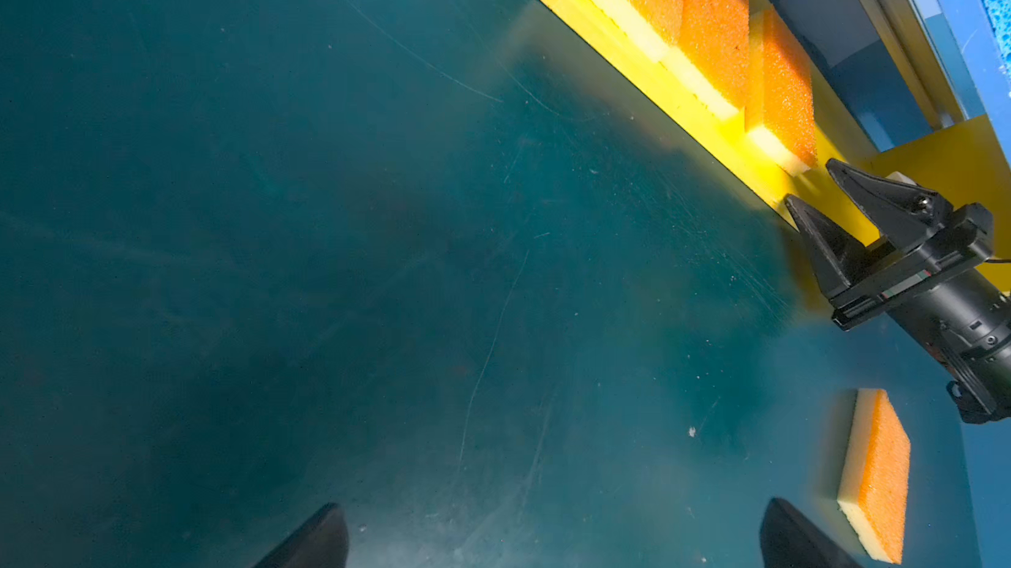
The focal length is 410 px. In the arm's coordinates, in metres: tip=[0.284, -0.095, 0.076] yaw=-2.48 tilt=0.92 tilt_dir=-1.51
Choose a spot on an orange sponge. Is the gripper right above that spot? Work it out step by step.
Orange sponge: at (781, 120)
Spot straight below the gripper: (437, 469)
Offset right in the picture ≈ 0.227 m
Offset up in the picture ≈ 0.199 m
Picture right, in the arm's axes = (cos(yaw), sin(yaw)) = (cos(-2.48), sin(-2.48)) = (-0.789, -0.614)
Picture up, in the arm's axes = (-sin(yaw), cos(yaw)) = (0.614, -0.789)
Move = offset right × picture right + offset up × picture up = 0.227 × (-0.789, -0.614) + 0.199 × (0.614, -0.789) = (-0.057, -0.296) m
Target = tip + move = (0.284, -0.095) + (-0.057, -0.296) = (0.227, -0.391) m
Distance to move = √((-0.057)² + (-0.296)²) = 0.301 m
Lined up (within 0.02 m)? 0.301 ≥ 0.02, so no
